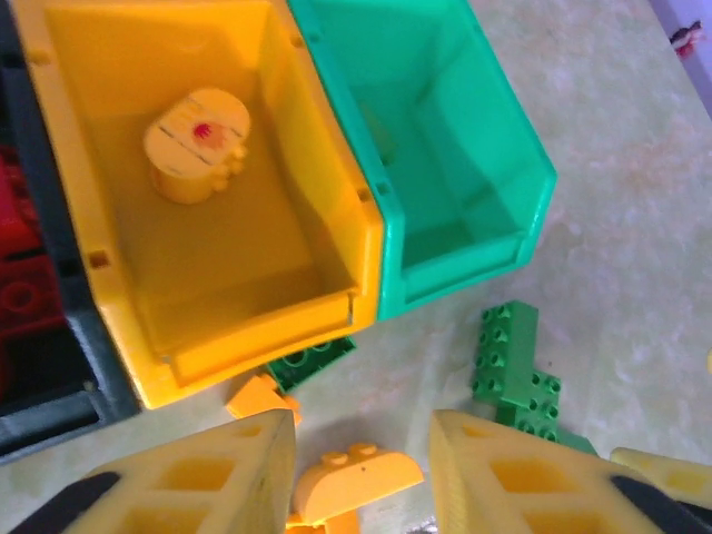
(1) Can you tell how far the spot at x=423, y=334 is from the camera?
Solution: Its depth is about 0.285 m.
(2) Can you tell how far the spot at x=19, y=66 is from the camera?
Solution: Its depth is about 0.171 m.
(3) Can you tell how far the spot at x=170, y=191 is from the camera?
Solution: Its depth is about 0.241 m.
